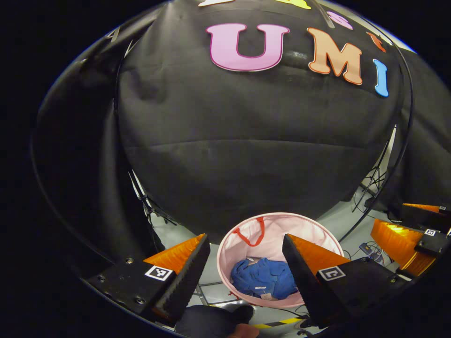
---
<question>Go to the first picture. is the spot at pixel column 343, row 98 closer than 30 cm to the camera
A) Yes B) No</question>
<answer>B</answer>
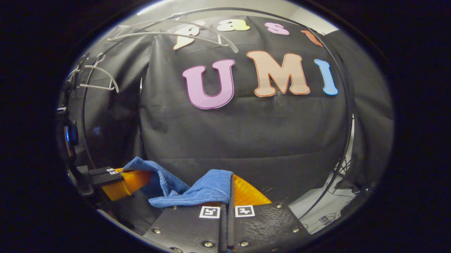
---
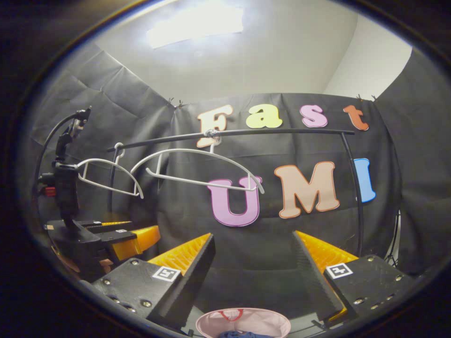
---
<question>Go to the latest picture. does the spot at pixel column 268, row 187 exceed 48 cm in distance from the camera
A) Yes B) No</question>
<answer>A</answer>
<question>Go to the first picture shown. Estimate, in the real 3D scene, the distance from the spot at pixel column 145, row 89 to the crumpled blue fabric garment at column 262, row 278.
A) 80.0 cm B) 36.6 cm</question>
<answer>A</answer>
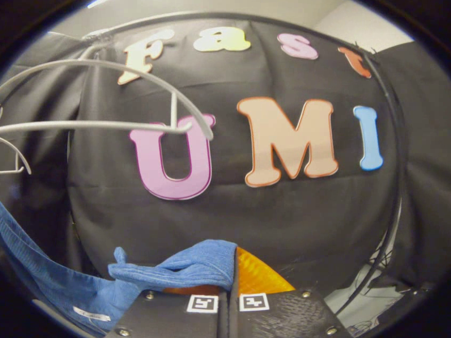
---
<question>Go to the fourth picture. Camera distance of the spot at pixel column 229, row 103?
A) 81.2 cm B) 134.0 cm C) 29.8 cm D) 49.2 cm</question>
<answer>D</answer>
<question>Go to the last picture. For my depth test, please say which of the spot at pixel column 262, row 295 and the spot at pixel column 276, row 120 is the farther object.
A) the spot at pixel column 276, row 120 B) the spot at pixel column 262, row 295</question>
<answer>A</answer>
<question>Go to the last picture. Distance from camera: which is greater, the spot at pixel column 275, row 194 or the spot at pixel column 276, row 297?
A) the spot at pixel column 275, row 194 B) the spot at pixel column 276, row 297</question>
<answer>A</answer>
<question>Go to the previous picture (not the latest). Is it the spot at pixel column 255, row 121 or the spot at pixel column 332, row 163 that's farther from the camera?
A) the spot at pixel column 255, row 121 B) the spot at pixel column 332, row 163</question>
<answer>A</answer>
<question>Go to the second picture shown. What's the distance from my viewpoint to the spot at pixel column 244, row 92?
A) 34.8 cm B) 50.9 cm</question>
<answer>B</answer>
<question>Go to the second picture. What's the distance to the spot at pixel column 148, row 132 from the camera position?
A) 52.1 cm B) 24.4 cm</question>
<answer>A</answer>
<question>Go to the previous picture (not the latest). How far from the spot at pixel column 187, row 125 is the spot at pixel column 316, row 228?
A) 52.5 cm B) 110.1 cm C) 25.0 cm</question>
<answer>B</answer>
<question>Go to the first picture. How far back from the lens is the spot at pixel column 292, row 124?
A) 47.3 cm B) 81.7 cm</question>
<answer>A</answer>
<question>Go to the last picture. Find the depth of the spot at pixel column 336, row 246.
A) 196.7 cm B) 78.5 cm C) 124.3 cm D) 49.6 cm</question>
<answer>D</answer>
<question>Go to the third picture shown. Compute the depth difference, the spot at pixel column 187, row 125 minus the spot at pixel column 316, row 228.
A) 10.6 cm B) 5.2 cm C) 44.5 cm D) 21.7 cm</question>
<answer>C</answer>
